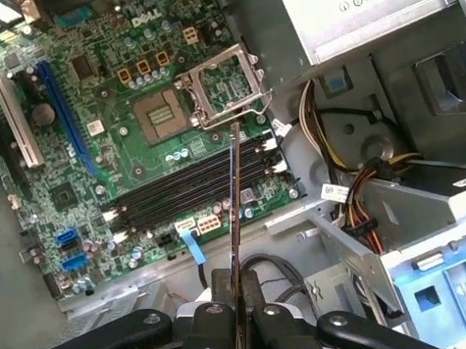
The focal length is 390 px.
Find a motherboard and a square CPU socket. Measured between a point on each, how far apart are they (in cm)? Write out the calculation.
Motherboard: at (103, 108), depth ≈ 34.6 cm
Square CPU socket: at (160, 114), depth ≈ 34.5 cm
Offset across the image ≈ 5.1 cm
Depth offset = 34.6 - 34.5 = 0.1 cm
Straight-line distance = √(offset across the image² + depth offset²) = √(5.1² + 0.1²) = 5.1 cm
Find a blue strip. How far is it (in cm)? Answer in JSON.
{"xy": [185, 235], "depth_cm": 32.9}
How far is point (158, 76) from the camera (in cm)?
34.2
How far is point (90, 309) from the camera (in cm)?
36.1
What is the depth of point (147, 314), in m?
0.11
